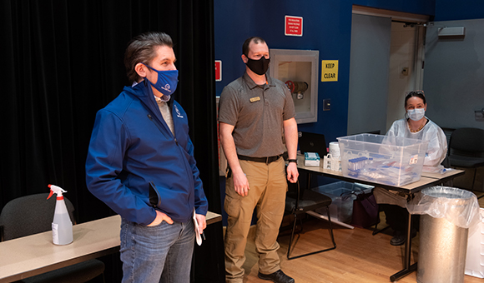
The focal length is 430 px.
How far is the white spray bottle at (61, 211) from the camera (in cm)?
201.6
